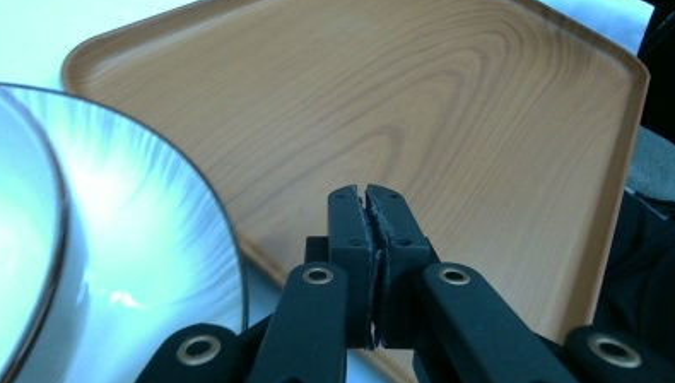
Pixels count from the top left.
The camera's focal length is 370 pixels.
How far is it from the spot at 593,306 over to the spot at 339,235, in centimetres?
15.2 cm
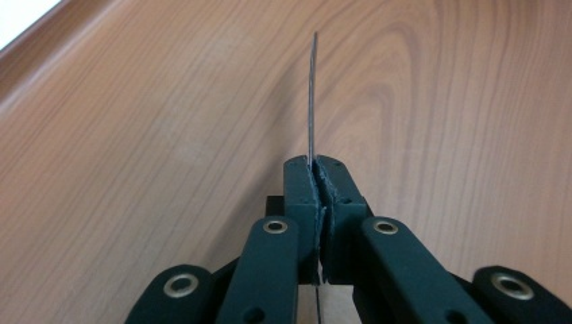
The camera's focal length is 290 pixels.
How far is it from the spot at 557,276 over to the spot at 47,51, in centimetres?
23.2 cm
